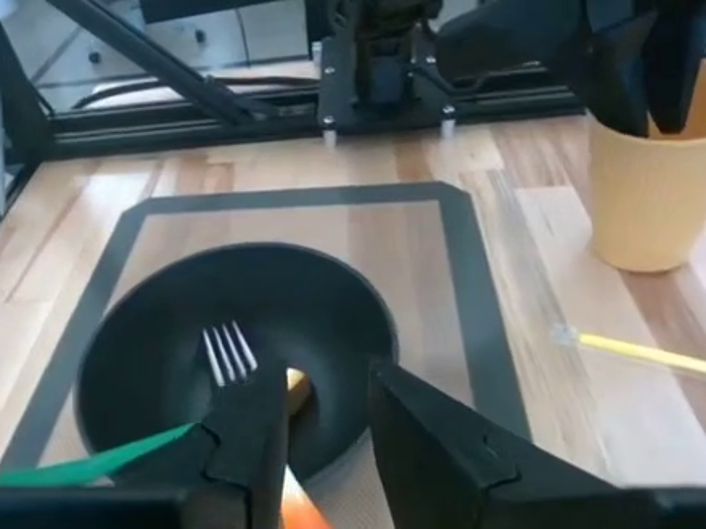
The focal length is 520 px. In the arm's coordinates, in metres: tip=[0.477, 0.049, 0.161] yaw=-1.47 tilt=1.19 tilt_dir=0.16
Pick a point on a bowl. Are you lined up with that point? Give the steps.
Bowl: at (151, 338)
Where the gripper would land, going straight down: below the image
Error right in the image ≈ -0.099 m
Error up in the image ≈ 0.126 m
Image right, in the arm's axes = (cos(yaw), sin(yaw)) = (cos(-1.47), sin(-1.47)) = (0.101, -0.995)
Image up, in the arm's axes = (-sin(yaw), cos(yaw)) = (0.995, 0.101)
Move = error right * image right + error up * image up = -0.099 * (0.101, -0.995) + 0.126 * (0.995, 0.101) = (0.115, 0.111) m
Target = tip + move = (0.477, 0.049) + (0.115, 0.111) = (0.592, 0.160) m
Distance to move = sqrt(0.115^2 + 0.111^2) = 0.160 m
Lined up (within 0.02 m)? 0.160 >= 0.02, so no
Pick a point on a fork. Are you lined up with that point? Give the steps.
Fork: at (232, 352)
Where the gripper would land, going straight down: below the image
Error right in the image ≈ -0.057 m
Error up in the image ≈ 0.129 m
Image right, in the arm's axes = (cos(yaw), sin(yaw)) = (cos(-1.47), sin(-1.47)) = (0.101, -0.995)
Image up, in the arm's axes = (-sin(yaw), cos(yaw)) = (0.995, 0.101)
Move = error right * image right + error up * image up = -0.057 * (0.101, -0.995) + 0.129 * (0.995, 0.101) = (0.123, 0.070) m
Target = tip + move = (0.477, 0.049) + (0.123, 0.070) = (0.600, 0.119) m
Distance to move = sqrt(0.123^2 + 0.070^2) = 0.142 m
Lined up (within 0.02 m)? 0.142 >= 0.02, so no
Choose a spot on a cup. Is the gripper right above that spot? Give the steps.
Cup: at (664, 192)
Where the gripper would land, going straight down: below the image
Error right in the image ≈ 0.187 m
Error up in the image ≈ 0.173 m
Image right, in the arm's axes = (cos(yaw), sin(yaw)) = (cos(-1.47), sin(-1.47)) = (0.101, -0.995)
Image up, in the arm's axes = (-sin(yaw), cos(yaw)) = (0.995, 0.101)
Move = error right * image right + error up * image up = 0.187 * (0.101, -0.995) + 0.173 * (0.995, 0.101) = (0.191, -0.169) m
Target = tip + move = (0.477, 0.049) + (0.191, -0.169) = (0.668, -0.120) m
Distance to move = sqrt(0.191^2 + (-0.169)^2) = 0.255 m
Lined up (within 0.02 m)? 0.255 >= 0.02, so no
